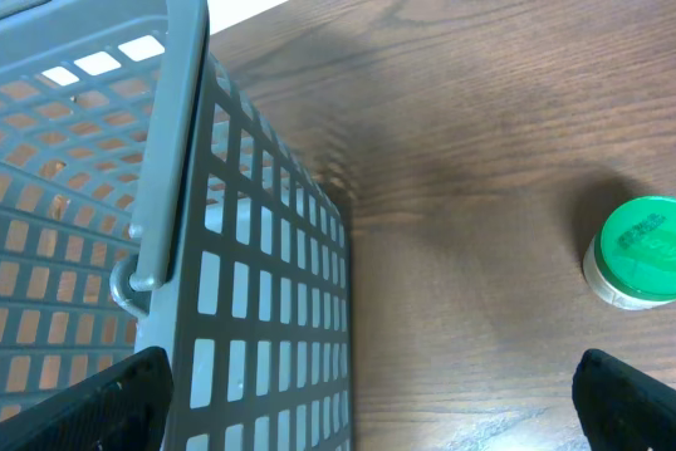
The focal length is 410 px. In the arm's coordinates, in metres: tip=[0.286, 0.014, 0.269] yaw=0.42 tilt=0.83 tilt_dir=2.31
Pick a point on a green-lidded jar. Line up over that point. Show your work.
Green-lidded jar: at (654, 255)
Where the gripper would land: (475, 364)
Gap right in the image: about 0.120 m
Gap up in the image: about 0.065 m
Image right, in the arm's axes = (cos(yaw), sin(yaw)) = (cos(0.42), sin(0.42)) = (0.913, 0.408)
Image up, in the arm's axes = (-sin(yaw), cos(yaw)) = (-0.408, 0.913)
Move = gap right * image right + gap up * image up = 0.120 * (0.913, 0.408) + 0.065 * (-0.408, 0.913) = (0.083, 0.108) m
New position = tip + move = (0.286, 0.014) + (0.083, 0.108) = (0.369, 0.122) m
Length of the move = sqrt(0.083^2 + 0.108^2) = 0.136 m
Lined up to begin with (within 0.02 m)? 0.136 >= 0.02, so no
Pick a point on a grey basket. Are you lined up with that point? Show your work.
Grey basket: at (112, 205)
Where the gripper would land: (475, 364)
Gap right in the image: about -0.326 m
Gap up in the image: about 0.142 m
Image right, in the arm's axes = (cos(yaw), sin(yaw)) = (cos(0.42), sin(0.42)) = (0.913, 0.408)
Image up, in the arm's axes = (-sin(yaw), cos(yaw)) = (-0.408, 0.913)
Move = gap right * image right + gap up * image up = -0.326 * (0.913, 0.408) + 0.142 * (-0.408, 0.913) = (-0.356, -0.003) m
New position = tip + move = (0.286, 0.014) + (-0.356, -0.003) = (-0.070, 0.011) m
Length of the move = sqrt((-0.356)^2 + (-0.003)^2) = 0.356 m
Lined up (within 0.02 m)? 0.356 >= 0.02, so no
